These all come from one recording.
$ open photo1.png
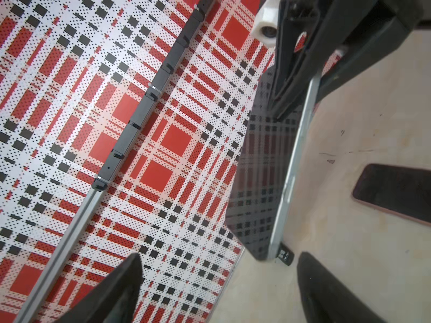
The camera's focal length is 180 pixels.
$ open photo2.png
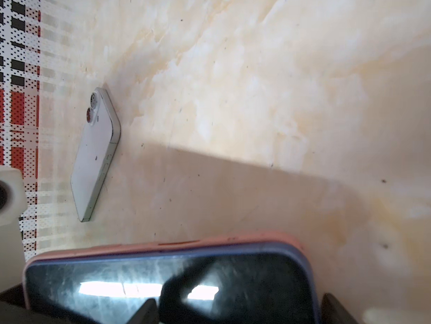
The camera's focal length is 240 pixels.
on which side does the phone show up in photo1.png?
right
